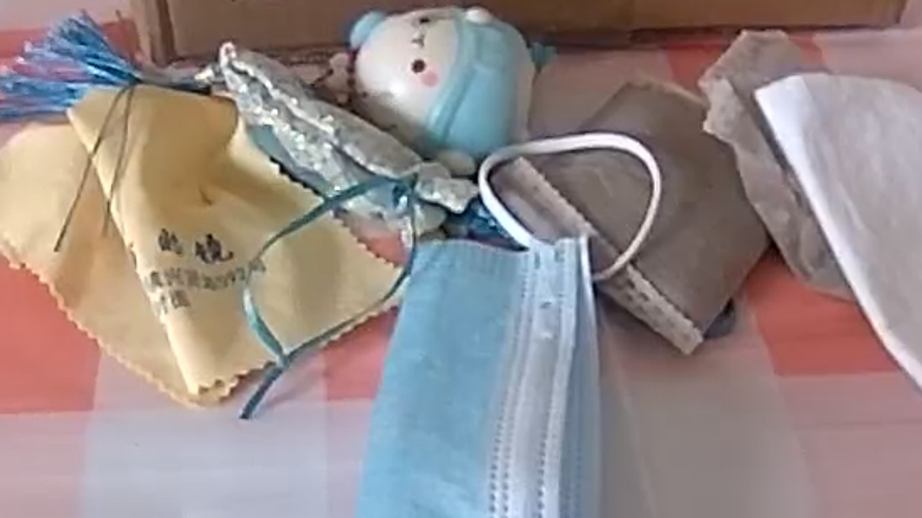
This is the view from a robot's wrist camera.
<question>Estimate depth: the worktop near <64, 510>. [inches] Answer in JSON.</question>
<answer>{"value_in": 10.9}</answer>
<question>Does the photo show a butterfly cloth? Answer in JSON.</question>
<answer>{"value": false}</answer>
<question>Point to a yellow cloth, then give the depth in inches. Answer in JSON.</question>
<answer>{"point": [162, 239], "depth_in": 12.1}</answer>
